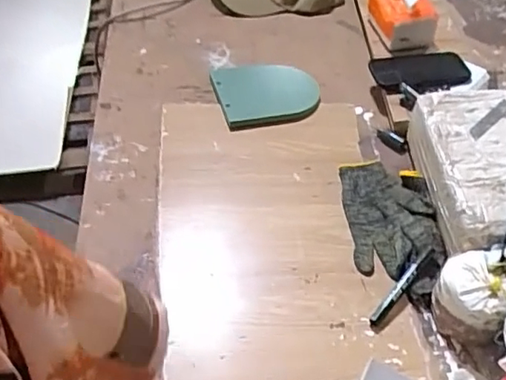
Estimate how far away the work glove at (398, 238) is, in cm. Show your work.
Edges: (383, 166), (409, 293)
Physical span: about 17.5 cm
Span in pixels = sqrt((409 - 383)^2 + (293 - 166)^2) = 130 px
Focal length: about 570 px
Distance = focal length * physical span / span in pixels = 570 * 17.5 / 130 = 76.7 cm
